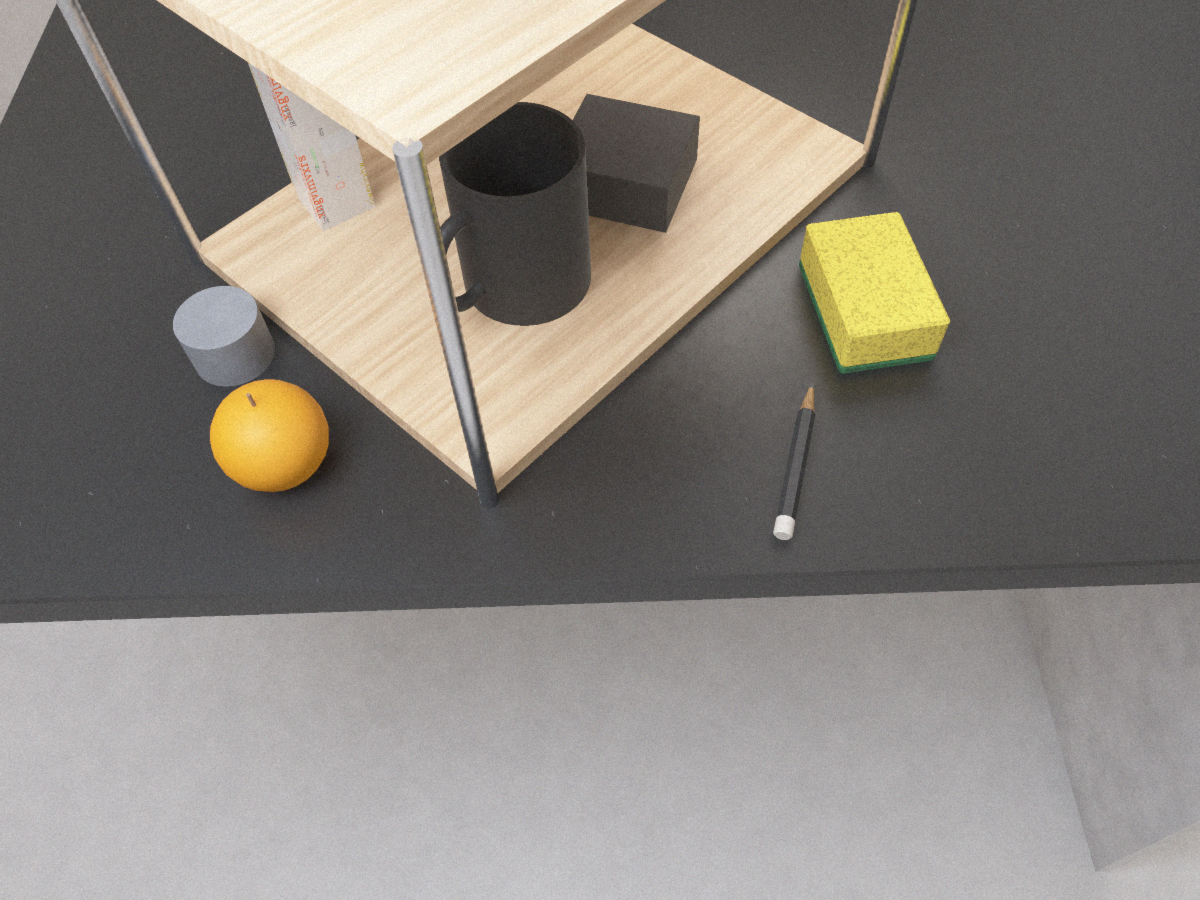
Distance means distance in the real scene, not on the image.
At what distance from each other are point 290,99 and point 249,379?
177 mm

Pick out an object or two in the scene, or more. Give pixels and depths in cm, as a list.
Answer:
- box (636, 160): 67.4 cm
- cylinder (224, 335): 61.8 cm

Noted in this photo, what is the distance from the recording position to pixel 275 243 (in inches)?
27.40

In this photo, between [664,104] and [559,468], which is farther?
[664,104]

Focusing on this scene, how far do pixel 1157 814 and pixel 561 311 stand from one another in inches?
38.34

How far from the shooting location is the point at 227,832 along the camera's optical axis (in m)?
1.353

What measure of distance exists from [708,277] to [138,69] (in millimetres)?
525

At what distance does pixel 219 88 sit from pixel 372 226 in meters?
0.231

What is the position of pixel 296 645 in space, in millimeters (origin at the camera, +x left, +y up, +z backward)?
(457, -295, -1499)

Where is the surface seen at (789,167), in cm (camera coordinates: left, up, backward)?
(-13.8, 20.6, -72.5)

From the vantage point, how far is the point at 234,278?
0.679 meters

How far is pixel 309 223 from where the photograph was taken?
70.6 centimetres

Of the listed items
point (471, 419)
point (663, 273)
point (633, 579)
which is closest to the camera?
point (471, 419)

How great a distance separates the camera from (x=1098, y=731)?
127.7cm

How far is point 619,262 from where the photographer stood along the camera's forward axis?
67.8 centimetres

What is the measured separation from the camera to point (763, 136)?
0.745 m

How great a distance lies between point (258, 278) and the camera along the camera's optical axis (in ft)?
2.224
